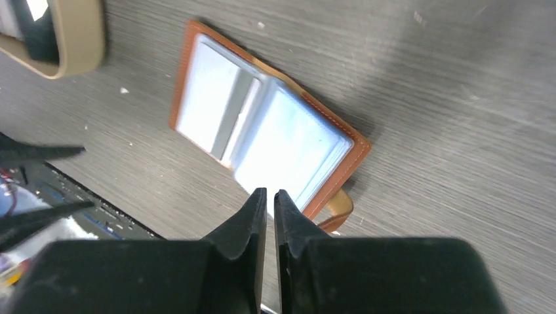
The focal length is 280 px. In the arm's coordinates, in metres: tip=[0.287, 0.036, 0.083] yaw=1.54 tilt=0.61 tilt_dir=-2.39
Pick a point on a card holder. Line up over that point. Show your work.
Card holder: pixel (246, 114)
Going straight down, the gripper lands at: (306, 154)
Gap right in the picture ≈ -0.051 m
Gap up in the picture ≈ 0.020 m
Picture right, in the arm's axes = (cos(yaw), sin(yaw)) = (cos(1.54), sin(1.54)) = (0.031, 1.000)
Picture up, in the arm's axes = (-sin(yaw), cos(yaw)) = (-1.000, 0.031)
Move = gap right · picture right + gap up · picture up = -0.051 · (0.031, 1.000) + 0.020 · (-1.000, 0.031) = (-0.022, -0.050) m
Target = tip + move = (0.287, 0.036) + (-0.022, -0.050) = (0.265, -0.014) m
Length of the move = √((-0.022)² + (-0.050)²) = 0.055 m
Lined up to begin with (within 0.02 m)? 0.055 ≥ 0.02, so no
